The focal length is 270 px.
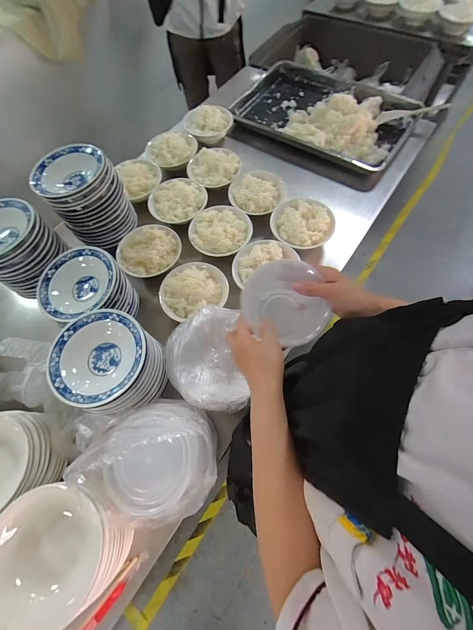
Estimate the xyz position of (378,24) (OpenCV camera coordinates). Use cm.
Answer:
(69.6, -142.6, 132.1)

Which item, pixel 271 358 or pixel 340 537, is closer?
pixel 340 537

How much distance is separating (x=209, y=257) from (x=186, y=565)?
52.31 inches

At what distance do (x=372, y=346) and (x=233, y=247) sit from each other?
0.50 metres

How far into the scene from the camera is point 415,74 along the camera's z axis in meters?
1.20

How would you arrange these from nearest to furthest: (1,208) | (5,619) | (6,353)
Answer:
(5,619) → (1,208) → (6,353)

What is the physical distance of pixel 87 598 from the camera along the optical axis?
1.264ft

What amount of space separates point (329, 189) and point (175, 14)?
1175mm

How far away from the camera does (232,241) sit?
721 millimetres

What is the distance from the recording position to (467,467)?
15.2cm

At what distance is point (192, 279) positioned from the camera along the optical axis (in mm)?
664

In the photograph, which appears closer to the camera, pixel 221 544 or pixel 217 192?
pixel 217 192

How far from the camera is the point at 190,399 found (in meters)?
0.47

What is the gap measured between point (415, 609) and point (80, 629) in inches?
24.22

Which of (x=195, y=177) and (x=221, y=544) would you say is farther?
(x=221, y=544)

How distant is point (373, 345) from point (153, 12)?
6.175 ft

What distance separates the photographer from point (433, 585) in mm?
149

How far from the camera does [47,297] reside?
574 millimetres

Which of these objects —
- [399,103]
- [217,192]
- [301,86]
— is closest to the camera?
[217,192]

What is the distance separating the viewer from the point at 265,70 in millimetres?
1124

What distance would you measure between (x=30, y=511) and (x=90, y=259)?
1.499ft

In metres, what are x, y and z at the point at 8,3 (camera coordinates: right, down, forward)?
(-1.120, -1.531, 1.325)

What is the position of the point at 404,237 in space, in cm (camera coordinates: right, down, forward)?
(112.1, -51.7, 180.6)
